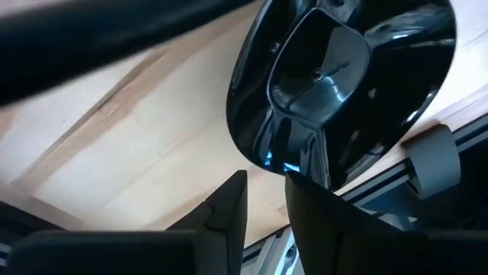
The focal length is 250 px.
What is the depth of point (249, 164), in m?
0.15
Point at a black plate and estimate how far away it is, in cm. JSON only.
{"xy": [345, 60], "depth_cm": 10.0}
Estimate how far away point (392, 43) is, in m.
0.10
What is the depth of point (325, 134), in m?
0.12
